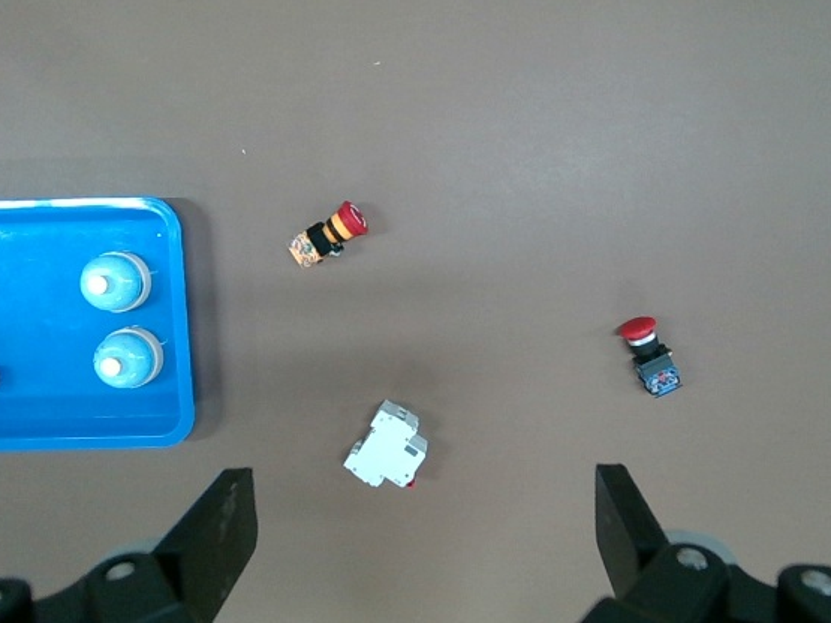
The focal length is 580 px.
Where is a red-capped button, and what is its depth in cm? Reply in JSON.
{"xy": [641, 327], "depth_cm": 58.4}
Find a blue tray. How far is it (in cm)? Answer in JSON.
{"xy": [42, 331], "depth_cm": 63.0}
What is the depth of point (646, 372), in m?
0.592
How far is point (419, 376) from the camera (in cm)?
62.7
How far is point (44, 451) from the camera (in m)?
0.643
